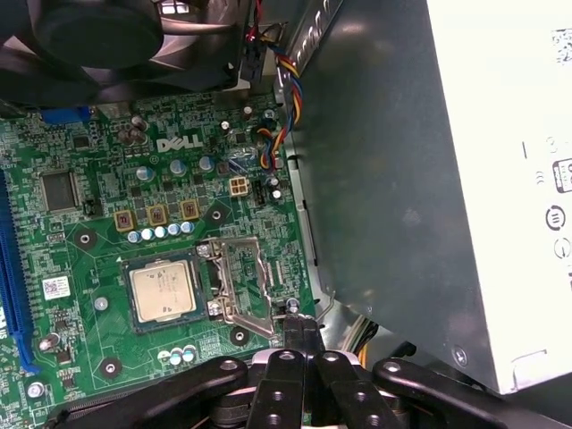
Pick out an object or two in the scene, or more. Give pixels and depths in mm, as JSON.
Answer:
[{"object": "green motherboard", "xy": [80, 206], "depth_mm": 202}, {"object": "cpu", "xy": [164, 293], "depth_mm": 204}]

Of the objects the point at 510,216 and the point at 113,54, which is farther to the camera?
the point at 113,54

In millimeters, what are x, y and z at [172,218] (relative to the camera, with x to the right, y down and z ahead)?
(-67, -2, 211)

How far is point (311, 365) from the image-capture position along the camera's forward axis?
0.119 m

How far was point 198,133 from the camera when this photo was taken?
0.216 meters

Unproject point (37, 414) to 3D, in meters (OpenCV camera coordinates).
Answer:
(-0.137, 0.107, 0.195)

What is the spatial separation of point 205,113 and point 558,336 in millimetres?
198

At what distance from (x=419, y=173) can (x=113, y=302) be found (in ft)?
0.595

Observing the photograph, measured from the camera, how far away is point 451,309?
10.2 cm

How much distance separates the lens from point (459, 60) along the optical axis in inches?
3.51

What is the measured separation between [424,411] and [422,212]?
0.188ft

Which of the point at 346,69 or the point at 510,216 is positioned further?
the point at 346,69

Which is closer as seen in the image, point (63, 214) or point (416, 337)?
point (416, 337)

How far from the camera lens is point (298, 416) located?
0.262ft

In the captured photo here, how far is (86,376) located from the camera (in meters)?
0.200

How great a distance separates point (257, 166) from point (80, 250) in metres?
0.114

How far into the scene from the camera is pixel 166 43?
0.151 meters

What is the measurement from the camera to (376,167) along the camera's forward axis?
131 millimetres
